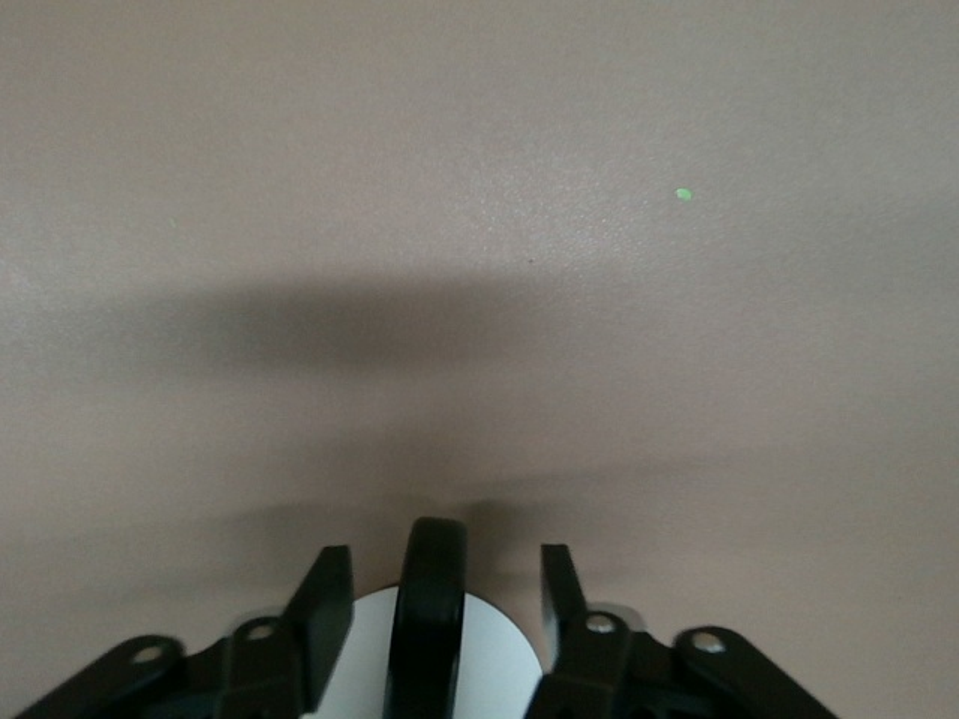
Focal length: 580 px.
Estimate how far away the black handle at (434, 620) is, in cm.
14.7
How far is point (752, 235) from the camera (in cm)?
18.4
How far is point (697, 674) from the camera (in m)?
0.099
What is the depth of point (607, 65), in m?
0.176
